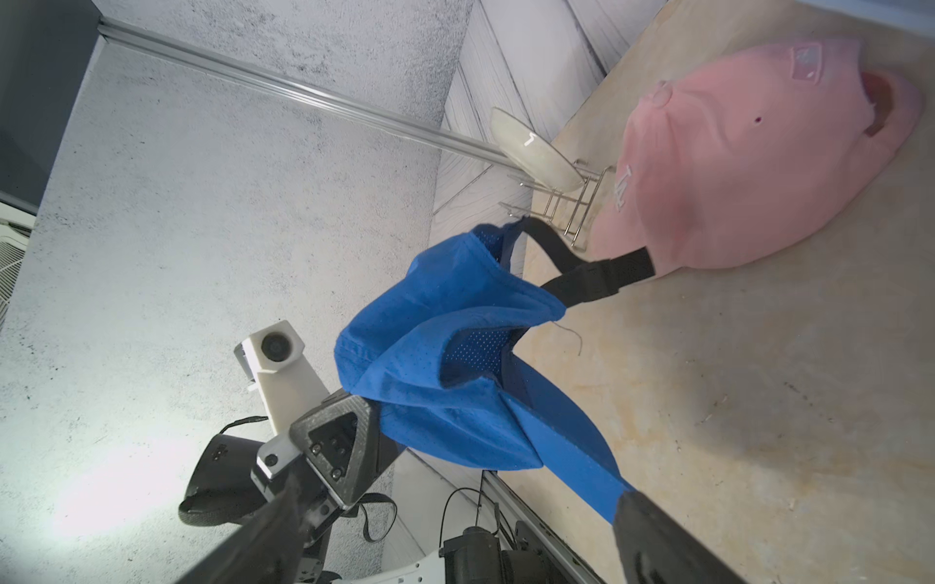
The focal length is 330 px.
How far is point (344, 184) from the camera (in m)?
0.724
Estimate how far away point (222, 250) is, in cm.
65.2
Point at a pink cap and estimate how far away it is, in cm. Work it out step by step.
Location: (757, 142)
Endpoints: (711, 63), (783, 247)
Apparent size = √((783 - 711)² + (247 - 63)²) = 198 px
Real size ≈ 13.6 cm
Distance = focal length · real size / apparent size = 330 · 13.6 / 198 = 22.7 cm
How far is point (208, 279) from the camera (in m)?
0.641
